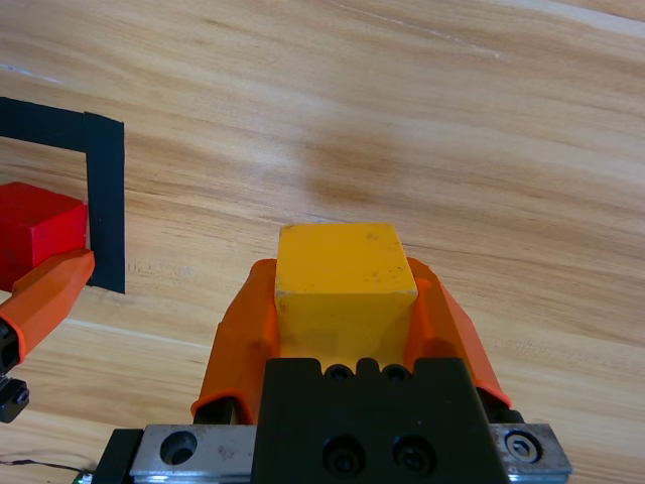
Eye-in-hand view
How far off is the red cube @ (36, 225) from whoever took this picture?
It's about 18.1 centimetres away.
